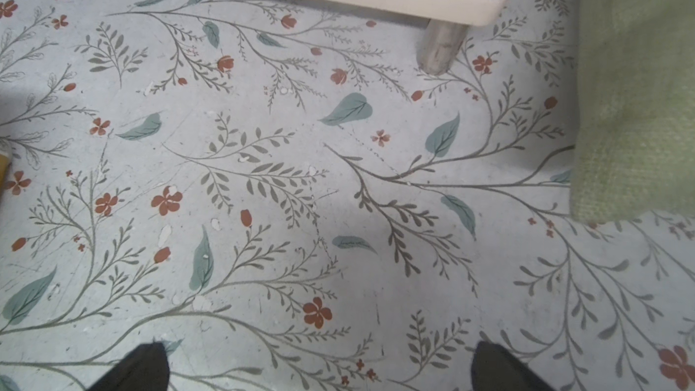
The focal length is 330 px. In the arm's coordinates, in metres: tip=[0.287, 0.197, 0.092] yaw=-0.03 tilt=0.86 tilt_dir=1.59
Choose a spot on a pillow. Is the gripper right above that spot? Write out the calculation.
Pillow: pixel (685, 142)
Where the gripper would land: (327, 348)
Offset right in the picture: about 0.124 m
Offset up in the picture: about 0.065 m
Picture right, in the arm's axes = (cos(yaw), sin(yaw)) = (cos(-0.03), sin(-0.03)) = (1.000, -0.030)
Picture up, in the arm's axes = (-sin(yaw), cos(yaw)) = (0.030, 1.000)
Move = offset right * picture right + offset up * picture up = 0.124 * (1.000, -0.030) + 0.065 * (0.030, 1.000) = (0.126, 0.061) m
Goal = tip + move = (0.287, 0.197) + (0.126, 0.061) = (0.413, 0.258) m
Distance to move = sqrt(0.126^2 + 0.061^2) = 0.140 m
Lined up (within 0.02 m)? 0.140 >= 0.02, so no
